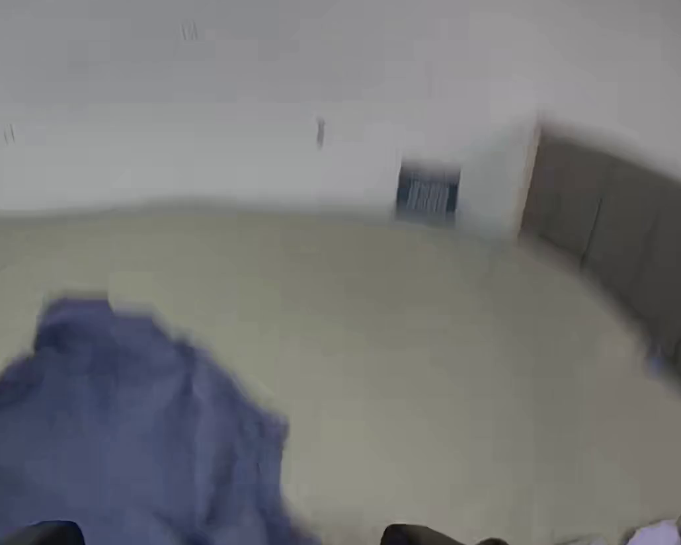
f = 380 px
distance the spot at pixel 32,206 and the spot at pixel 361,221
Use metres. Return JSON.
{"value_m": 1.054}
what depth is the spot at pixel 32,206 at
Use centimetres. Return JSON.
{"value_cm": 94.1}
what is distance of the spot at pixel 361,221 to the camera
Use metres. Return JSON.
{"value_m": 1.095}
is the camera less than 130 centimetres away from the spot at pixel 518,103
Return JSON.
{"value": true}
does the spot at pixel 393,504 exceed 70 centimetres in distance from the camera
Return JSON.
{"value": false}
